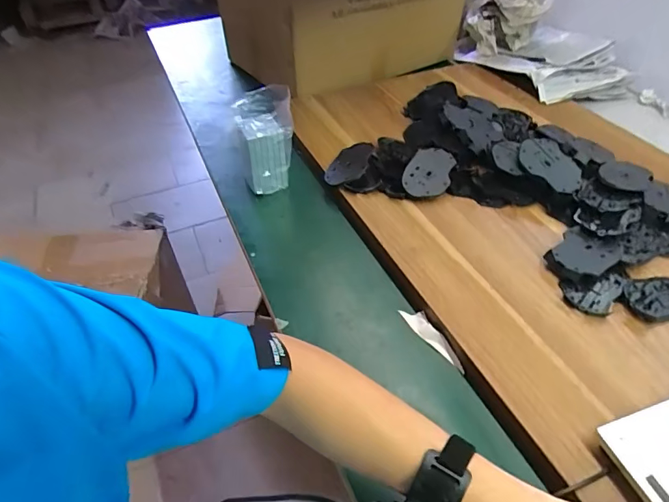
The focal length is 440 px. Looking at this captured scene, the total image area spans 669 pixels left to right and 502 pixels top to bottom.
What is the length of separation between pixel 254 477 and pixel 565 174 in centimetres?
103.6

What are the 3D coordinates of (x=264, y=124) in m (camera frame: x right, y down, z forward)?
(-0.107, -0.194, 0.673)

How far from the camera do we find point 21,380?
0.762ft

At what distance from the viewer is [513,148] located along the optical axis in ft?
2.352

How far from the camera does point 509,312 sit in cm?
54.3

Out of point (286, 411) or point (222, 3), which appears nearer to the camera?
point (286, 411)

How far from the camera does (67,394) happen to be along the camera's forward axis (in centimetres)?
25.7

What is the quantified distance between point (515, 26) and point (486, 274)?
0.835 metres

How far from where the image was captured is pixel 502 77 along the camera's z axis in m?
1.012

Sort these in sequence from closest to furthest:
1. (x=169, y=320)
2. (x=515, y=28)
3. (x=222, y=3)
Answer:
(x=169, y=320)
(x=222, y=3)
(x=515, y=28)

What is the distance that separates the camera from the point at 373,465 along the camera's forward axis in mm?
342

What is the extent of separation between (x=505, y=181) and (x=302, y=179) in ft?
1.107

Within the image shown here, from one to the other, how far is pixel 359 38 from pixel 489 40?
37.9 cm

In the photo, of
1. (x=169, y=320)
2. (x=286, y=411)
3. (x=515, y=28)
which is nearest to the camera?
(x=169, y=320)

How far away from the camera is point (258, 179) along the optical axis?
0.727m

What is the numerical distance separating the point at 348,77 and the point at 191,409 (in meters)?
0.946

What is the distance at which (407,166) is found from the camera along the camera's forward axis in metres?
0.713

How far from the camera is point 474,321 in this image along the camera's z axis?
1.761 ft

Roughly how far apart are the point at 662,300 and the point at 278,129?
582 millimetres

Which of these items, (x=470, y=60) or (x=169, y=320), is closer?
(x=169, y=320)

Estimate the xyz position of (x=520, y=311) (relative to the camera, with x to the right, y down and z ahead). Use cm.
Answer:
(24.0, 7.8, 56.5)

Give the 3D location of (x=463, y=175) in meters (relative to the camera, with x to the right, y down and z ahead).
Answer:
(0.213, -0.124, 0.725)

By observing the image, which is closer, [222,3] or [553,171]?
[553,171]
